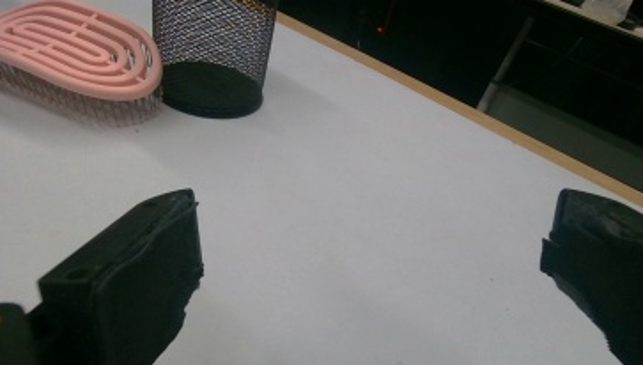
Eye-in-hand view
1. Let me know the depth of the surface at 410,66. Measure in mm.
1867 millimetres
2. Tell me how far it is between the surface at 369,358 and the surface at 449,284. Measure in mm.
71 millimetres
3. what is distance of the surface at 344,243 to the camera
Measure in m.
0.218 metres
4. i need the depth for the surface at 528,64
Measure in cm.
151.2 centimetres
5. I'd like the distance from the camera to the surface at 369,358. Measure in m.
0.168 metres
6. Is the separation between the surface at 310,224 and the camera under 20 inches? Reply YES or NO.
YES
